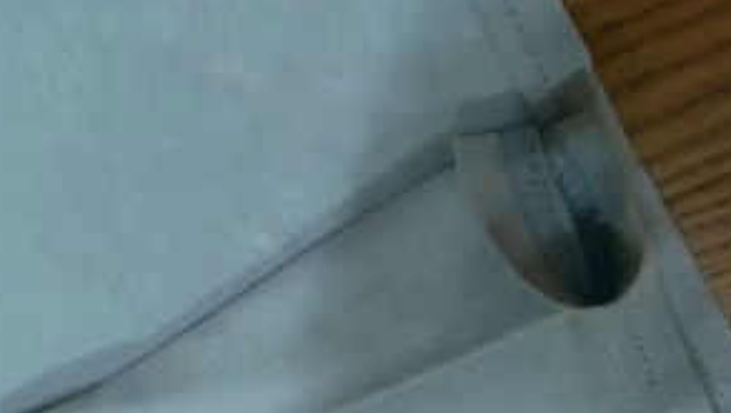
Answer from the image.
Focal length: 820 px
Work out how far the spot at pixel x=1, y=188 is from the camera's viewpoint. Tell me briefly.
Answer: 19.4cm, roughly.
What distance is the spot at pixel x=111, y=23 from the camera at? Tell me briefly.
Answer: 17.5cm from the camera.
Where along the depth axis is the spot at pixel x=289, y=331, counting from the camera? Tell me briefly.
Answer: The depth is 19.7cm.
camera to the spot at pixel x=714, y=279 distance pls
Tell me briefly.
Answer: Approximately 17.8cm.
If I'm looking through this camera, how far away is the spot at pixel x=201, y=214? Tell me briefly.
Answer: I'd estimate 18.9cm.
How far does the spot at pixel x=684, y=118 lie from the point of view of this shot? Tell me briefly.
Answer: Approximately 16.7cm.
